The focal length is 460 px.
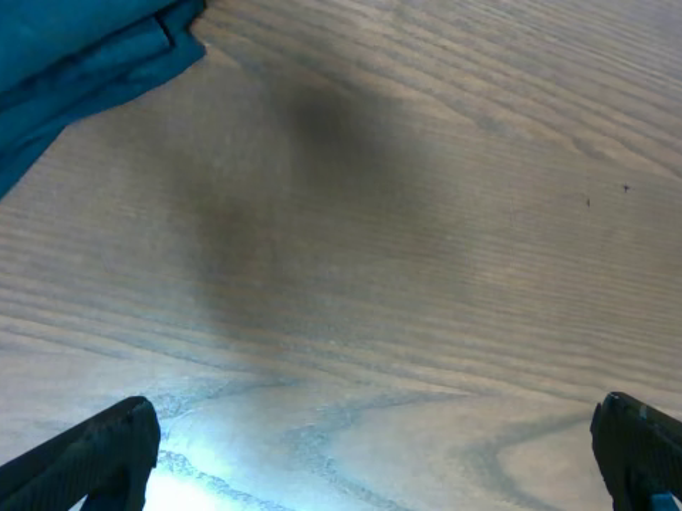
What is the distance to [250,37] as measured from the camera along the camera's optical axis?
0.964ft

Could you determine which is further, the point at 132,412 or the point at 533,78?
the point at 533,78

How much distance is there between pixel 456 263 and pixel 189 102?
0.192 m

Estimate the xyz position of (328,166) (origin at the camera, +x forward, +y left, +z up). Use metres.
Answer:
(0.291, 0.007, 0.056)

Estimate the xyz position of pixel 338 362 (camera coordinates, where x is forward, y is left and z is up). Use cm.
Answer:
(27.4, 0.1, -6.3)

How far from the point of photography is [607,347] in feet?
1.016

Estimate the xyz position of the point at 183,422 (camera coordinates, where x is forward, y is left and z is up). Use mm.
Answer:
(254, 84, -90)

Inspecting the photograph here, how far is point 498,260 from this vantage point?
30.3 cm

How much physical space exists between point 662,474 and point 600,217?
29.5 cm

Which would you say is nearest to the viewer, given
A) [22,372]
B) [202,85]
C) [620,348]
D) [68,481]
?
[68,481]

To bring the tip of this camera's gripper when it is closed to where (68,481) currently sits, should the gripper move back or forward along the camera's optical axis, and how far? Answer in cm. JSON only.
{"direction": "back", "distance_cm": 2.3}

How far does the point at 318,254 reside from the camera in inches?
11.09

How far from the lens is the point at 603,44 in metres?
0.348

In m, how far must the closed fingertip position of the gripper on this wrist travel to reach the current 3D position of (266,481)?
0.192

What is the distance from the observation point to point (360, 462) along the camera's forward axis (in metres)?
0.268

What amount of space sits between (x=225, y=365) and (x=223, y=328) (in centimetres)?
2.0

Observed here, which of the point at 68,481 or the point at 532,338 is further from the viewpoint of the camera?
the point at 532,338

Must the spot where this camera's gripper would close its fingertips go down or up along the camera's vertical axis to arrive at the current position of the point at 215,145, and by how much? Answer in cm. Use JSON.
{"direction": "up", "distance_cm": 9.9}

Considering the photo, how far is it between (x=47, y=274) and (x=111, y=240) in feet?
0.115

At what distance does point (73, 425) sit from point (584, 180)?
355mm

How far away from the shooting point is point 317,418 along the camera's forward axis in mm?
267

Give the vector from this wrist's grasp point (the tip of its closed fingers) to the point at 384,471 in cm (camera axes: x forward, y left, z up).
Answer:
(17.5, -1.9, -9.4)

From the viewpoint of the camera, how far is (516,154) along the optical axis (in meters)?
0.318

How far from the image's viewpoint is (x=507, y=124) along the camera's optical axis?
1.050ft

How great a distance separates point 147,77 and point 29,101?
2.34 inches

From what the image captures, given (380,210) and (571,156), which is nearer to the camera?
(380,210)

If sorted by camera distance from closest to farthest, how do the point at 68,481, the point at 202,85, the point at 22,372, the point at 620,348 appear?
the point at 68,481 < the point at 22,372 < the point at 202,85 < the point at 620,348
